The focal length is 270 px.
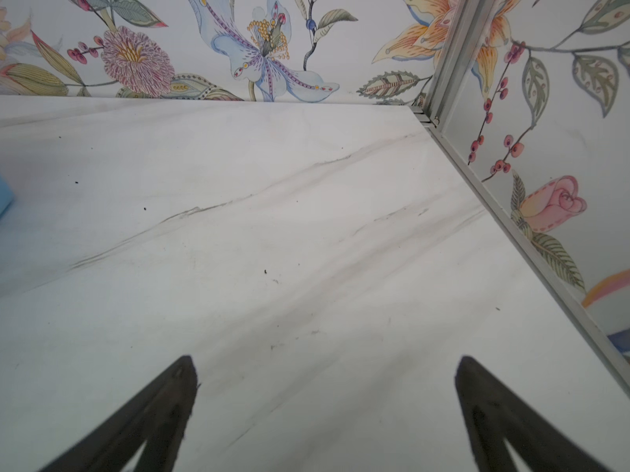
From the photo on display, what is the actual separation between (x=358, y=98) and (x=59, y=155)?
1.322ft

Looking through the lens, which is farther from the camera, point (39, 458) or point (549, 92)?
point (549, 92)

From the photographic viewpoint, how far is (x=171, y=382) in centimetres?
8.5

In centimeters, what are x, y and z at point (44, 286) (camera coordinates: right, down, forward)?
(-18.3, 3.2, 18.6)

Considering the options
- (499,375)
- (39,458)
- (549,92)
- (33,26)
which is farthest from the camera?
(33,26)

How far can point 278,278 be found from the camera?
201 millimetres

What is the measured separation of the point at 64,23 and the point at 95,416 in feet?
1.455

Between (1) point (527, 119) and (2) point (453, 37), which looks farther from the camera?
(2) point (453, 37)

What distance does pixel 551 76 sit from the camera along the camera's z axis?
0.888 feet

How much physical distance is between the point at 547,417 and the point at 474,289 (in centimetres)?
7.9

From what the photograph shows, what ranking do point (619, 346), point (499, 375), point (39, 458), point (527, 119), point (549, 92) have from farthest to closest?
point (527, 119), point (549, 92), point (619, 346), point (499, 375), point (39, 458)

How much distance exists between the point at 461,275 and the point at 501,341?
0.051 meters

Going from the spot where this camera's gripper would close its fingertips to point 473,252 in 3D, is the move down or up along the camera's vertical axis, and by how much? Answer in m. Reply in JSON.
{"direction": "up", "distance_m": 0.033}

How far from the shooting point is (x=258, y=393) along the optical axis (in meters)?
0.154

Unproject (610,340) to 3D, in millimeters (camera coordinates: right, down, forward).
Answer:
(267, 88, 235)

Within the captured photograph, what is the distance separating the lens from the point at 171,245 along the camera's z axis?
21.4 centimetres

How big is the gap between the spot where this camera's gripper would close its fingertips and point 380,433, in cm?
7.9

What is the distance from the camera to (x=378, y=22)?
1.202 ft

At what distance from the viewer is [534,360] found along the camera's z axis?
0.174 metres

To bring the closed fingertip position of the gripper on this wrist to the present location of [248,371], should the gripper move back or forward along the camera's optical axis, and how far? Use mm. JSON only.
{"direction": "forward", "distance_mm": 64}

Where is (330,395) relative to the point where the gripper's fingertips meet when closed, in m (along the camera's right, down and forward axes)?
(0.007, 0.040, 0.059)

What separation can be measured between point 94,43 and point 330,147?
0.347m

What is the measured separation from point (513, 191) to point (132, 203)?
0.425 meters

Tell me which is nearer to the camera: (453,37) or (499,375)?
(499,375)

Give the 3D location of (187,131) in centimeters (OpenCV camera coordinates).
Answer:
(-15.5, -12.0, 32.2)

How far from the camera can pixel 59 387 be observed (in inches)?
5.93

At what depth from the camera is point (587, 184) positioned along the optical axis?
24.5cm
